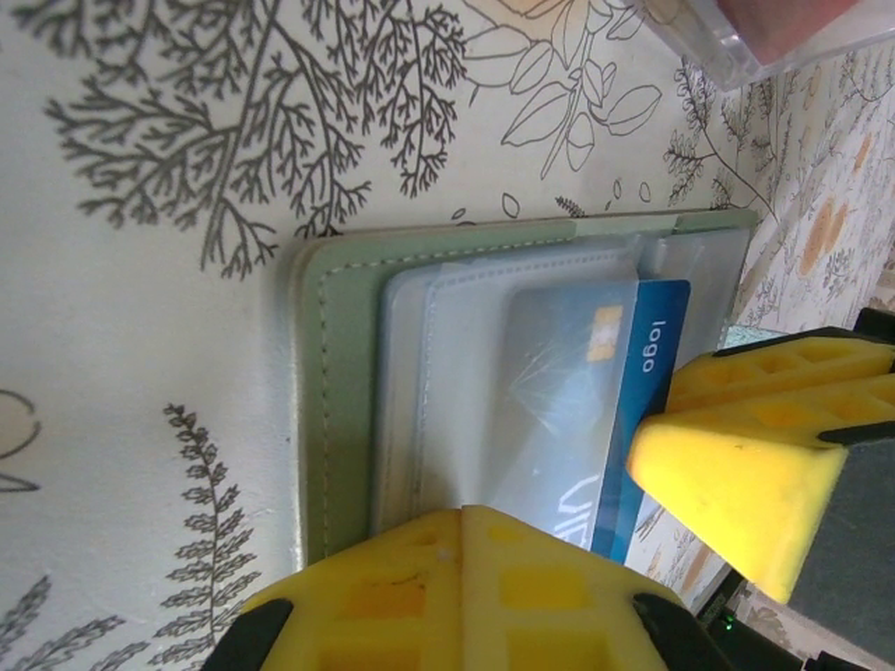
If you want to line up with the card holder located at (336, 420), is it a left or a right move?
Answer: left
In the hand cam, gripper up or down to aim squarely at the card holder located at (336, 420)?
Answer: up
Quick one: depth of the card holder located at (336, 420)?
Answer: approximately 2.9 in
